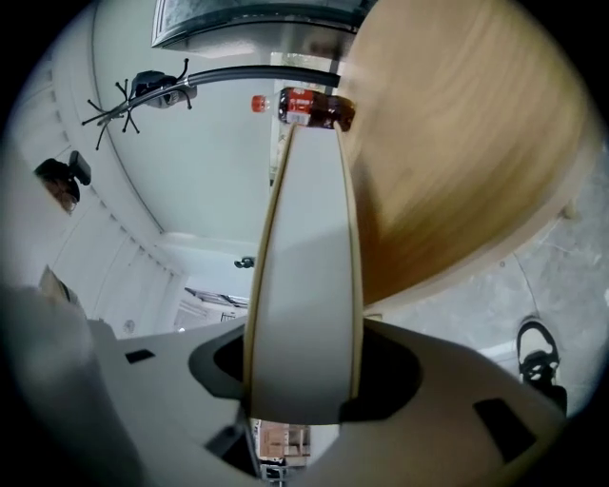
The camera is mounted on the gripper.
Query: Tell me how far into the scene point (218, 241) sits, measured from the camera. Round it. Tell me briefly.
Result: The depth of point (218, 241) is 182 cm.
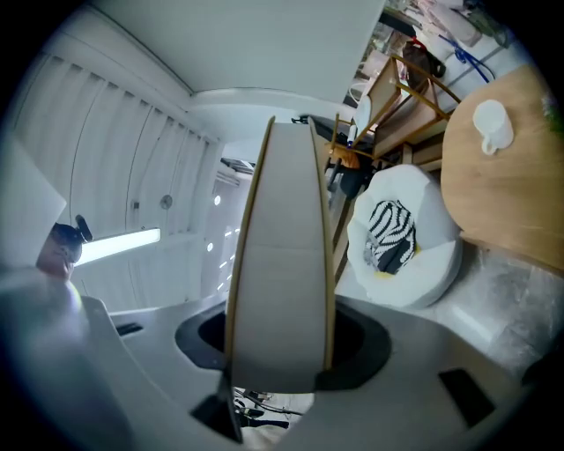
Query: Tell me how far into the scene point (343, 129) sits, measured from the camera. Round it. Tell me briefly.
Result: The depth of point (343, 129) is 106 cm.
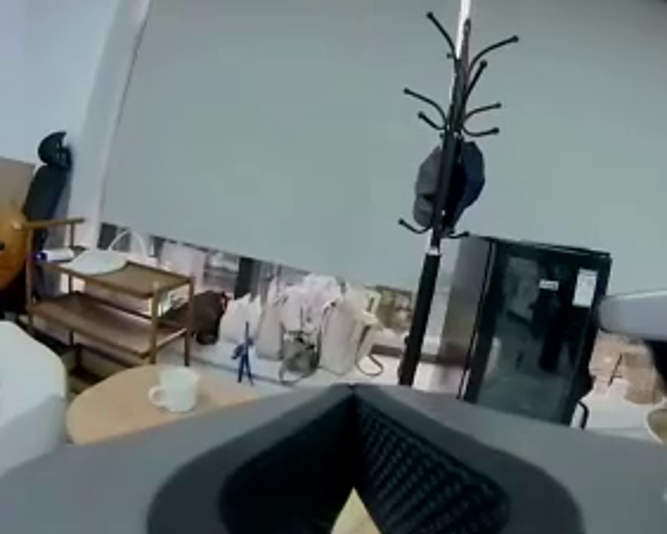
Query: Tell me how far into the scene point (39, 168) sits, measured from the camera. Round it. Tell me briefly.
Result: The depth of point (39, 168) is 159 cm.
